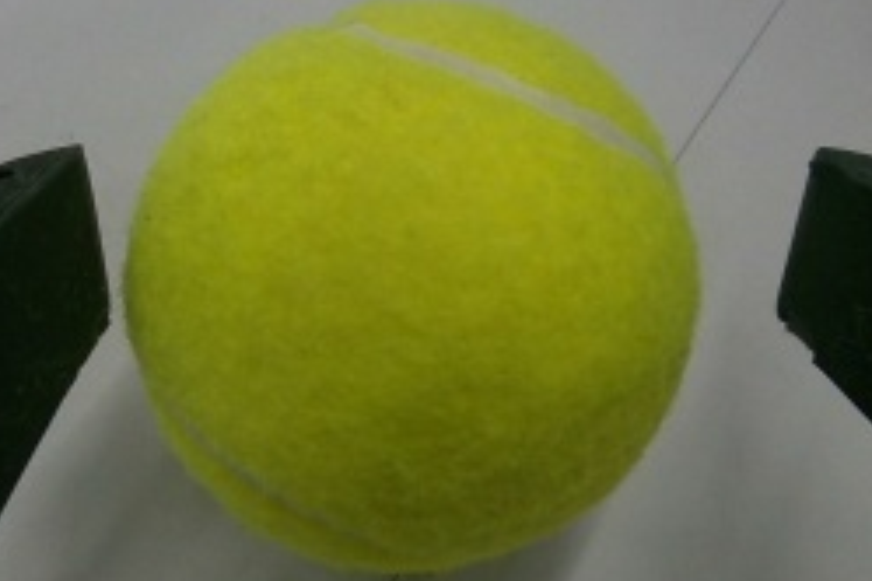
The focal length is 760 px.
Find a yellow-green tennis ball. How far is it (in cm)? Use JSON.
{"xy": [414, 285], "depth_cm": 6.1}
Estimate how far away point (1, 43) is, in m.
0.137
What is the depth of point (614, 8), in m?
0.162
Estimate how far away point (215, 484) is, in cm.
8.0
